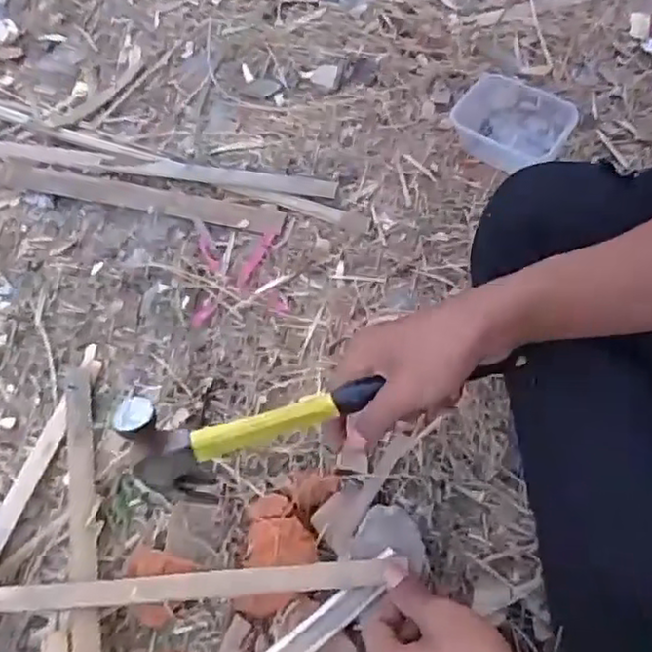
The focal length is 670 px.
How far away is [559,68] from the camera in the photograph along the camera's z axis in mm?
657

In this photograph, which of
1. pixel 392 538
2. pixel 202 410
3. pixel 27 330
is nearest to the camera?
pixel 392 538

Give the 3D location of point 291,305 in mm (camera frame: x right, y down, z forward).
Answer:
(-28, -20, 598)

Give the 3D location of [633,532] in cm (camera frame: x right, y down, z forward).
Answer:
(23.4, 15.5, 51.0)

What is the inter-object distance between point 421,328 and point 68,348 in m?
0.361

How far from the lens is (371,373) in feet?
1.462

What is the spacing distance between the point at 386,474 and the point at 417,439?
3.6 centimetres

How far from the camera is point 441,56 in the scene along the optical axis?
0.676 metres

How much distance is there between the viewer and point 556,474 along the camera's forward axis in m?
0.528

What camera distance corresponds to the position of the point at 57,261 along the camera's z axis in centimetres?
67.4

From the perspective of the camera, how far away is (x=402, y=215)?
24.10 inches

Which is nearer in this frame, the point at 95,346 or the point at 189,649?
the point at 189,649

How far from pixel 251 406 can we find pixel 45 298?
9.42 inches

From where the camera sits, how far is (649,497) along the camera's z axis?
0.511m

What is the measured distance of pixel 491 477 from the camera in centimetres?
51.9

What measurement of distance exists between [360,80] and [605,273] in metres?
0.400

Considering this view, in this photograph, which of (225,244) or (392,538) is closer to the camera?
(392,538)

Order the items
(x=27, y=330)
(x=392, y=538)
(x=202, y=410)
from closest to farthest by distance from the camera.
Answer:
(x=392, y=538) < (x=202, y=410) < (x=27, y=330)

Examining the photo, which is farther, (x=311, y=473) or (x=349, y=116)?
(x=349, y=116)

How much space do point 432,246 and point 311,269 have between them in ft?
0.366

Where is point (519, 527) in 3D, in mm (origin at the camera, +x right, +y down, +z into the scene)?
(144, 147, 506)

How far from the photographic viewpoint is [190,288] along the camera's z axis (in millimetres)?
617

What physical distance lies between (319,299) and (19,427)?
0.897 feet
